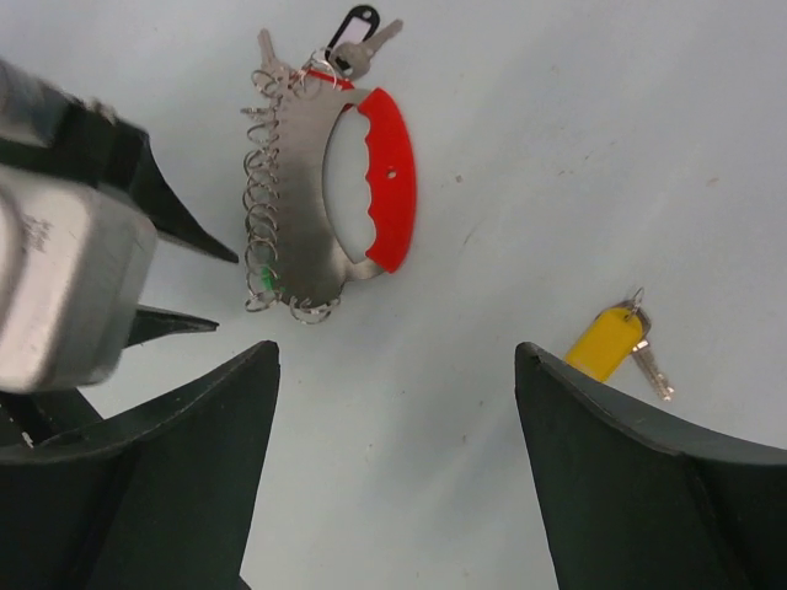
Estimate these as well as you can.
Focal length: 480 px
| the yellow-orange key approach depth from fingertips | 1.9 inches |
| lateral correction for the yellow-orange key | Right |
